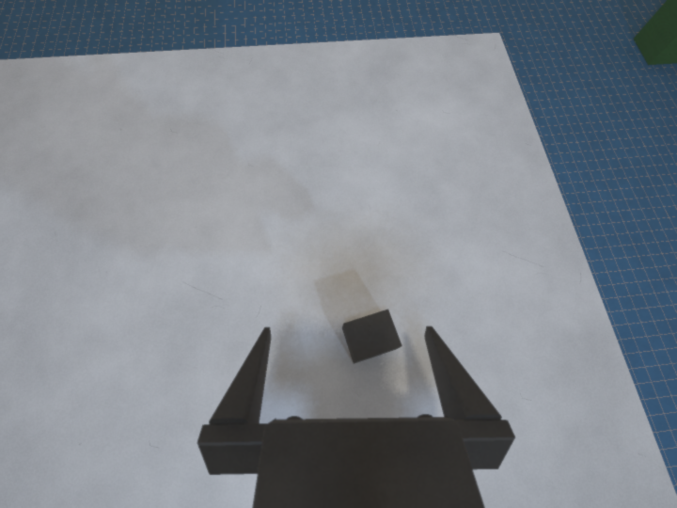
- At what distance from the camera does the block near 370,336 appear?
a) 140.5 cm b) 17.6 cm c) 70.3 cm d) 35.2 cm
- b
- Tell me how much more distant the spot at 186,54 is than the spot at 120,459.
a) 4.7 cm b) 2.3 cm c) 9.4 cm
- c
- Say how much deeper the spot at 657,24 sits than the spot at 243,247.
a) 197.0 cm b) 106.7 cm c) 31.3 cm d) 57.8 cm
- b
